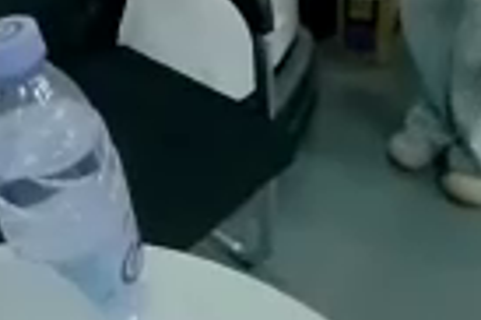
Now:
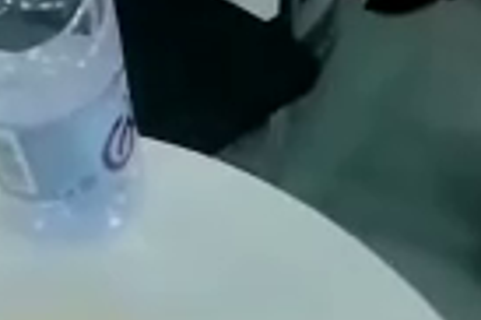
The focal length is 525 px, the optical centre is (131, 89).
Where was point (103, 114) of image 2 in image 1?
[119, 243]
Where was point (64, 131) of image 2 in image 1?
[91, 260]
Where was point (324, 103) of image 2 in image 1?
[310, 165]
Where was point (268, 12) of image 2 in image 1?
[245, 94]
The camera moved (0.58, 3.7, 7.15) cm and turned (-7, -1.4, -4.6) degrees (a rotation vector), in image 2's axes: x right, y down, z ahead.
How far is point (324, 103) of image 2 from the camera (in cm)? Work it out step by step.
In image 1: (310, 165)
Lens distortion: too large to triangulate
Depth by eye ~ 120.7 cm
